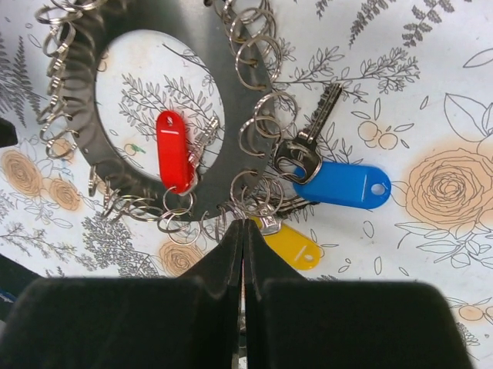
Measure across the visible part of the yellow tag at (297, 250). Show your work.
Physical span ~ 3.1 cm
Edges: (278, 232), (315, 266)
Span in the image = sqrt((315 - 278)**2 + (266 - 232)**2) = 50 px
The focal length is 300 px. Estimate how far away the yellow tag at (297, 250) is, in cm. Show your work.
Distance from the camera = focal length * physical span / span in the image = 300 * 3.1 / 50 = 18.6 cm
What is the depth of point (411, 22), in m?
0.12
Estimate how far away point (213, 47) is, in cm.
14.9
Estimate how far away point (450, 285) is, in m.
0.16
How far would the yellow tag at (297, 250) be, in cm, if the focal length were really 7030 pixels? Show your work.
Distance from the camera = focal length * physical span / span in the image = 7030 * 3.1 / 50 = 435.9 cm
